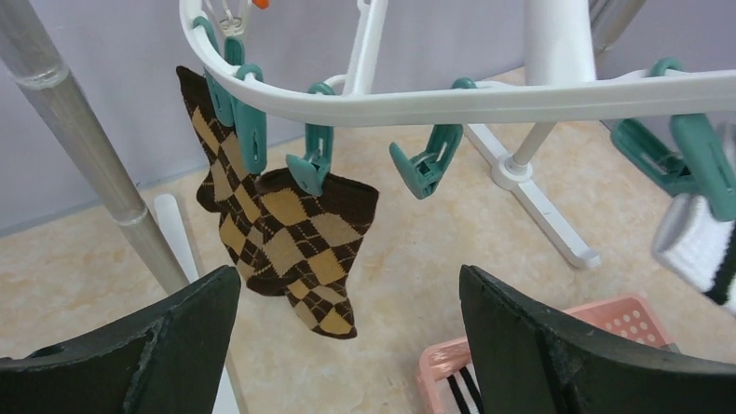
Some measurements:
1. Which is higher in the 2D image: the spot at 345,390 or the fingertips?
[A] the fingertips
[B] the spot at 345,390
A
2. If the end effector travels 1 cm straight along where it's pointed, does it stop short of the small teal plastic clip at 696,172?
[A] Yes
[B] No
A
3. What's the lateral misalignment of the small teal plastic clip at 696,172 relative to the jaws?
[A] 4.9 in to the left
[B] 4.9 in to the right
B
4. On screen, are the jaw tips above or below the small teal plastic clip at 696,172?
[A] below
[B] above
A
